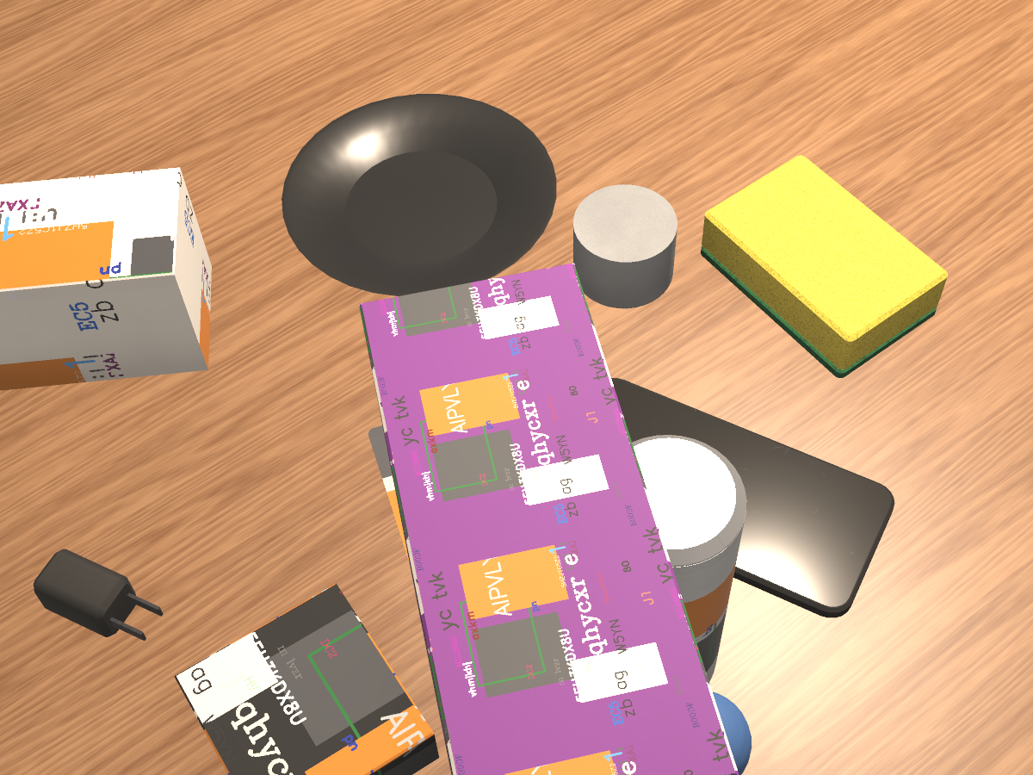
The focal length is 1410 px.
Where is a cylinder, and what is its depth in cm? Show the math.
Pixel: (624, 245)
Edge pixels: (625, 184), (625, 307)
Apparent span = 307 - 184 = 123 px
Real span ≈ 6.2 cm
Distance from the camera = focal length · real span / apparent span = 1410 · 6.2 / 123 = 71.1 cm
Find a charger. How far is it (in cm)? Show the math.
Pixel: (89, 594)
Edge pixels: (84, 627), (111, 570)
Apparent span = √((111 - 84)² + (627 - 570)²) = 63 px
Real span ≈ 2.7 cm
Distance from the camera = focal length · real span / apparent span = 1410 · 2.7 / 63 = 60.4 cm
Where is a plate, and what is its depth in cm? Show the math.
Pixel: (418, 194)
Edge pixels: (283, 218), (553, 166)
Apparent span = √((553 - 283)² + (218 - 166)²) = 275 px
Real span ≈ 14.3 cm
Distance from the camera = focal length · real span / apparent span = 1410 · 14.3 / 275 = 73.3 cm
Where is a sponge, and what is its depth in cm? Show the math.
Pixel: (822, 265)
Edge pixels: (742, 189), (903, 335)
Apparent span = √((903 - 742)² + (335 - 189)²) = 217 px
Real span ≈ 10.7 cm
Distance from the camera = focal length · real span / apparent span = 1410 · 10.7 / 217 = 69.5 cm
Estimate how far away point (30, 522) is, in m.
0.647
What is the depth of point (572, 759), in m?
0.330
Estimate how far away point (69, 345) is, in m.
0.668
